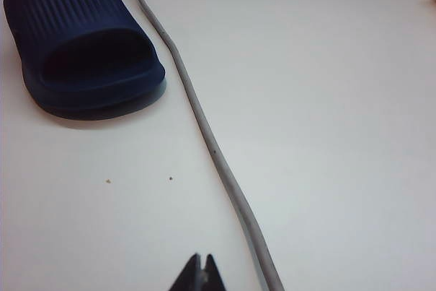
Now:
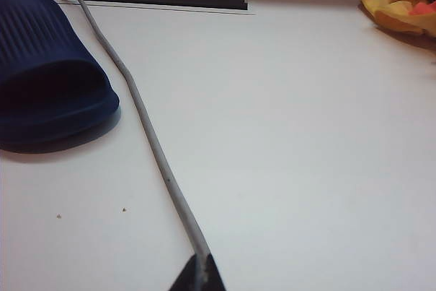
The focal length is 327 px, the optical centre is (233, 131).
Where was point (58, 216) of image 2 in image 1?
[108, 181]
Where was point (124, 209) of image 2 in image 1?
[171, 178]
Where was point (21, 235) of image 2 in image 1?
[72, 197]
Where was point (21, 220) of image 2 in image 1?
[72, 183]
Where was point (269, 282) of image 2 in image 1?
[317, 260]
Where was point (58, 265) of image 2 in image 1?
[108, 228]
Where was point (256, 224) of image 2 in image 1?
[304, 201]
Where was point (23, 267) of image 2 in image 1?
[74, 228]
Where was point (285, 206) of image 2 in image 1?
[335, 184]
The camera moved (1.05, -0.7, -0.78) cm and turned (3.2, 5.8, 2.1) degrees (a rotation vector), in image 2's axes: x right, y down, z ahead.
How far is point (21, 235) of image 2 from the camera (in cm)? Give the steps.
In image 1: (72, 197)
Lens distortion: small
Corrected for the turn = (72, 197) rotated by (-3.2, -5.8, -2.1) degrees = (29, 228)
Parallax in x = 29 − 21 = 8 px, too small to triangulate
Depth by eye ≈ 21.1 cm
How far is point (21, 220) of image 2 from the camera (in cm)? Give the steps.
In image 1: (72, 183)
Lens distortion: small
Corrected for the turn = (72, 183) rotated by (-3.2, -5.8, -2.1) degrees = (29, 212)
Parallax in x = 29 − 21 = 8 px, too small to triangulate
Depth by eye ≈ 21.9 cm
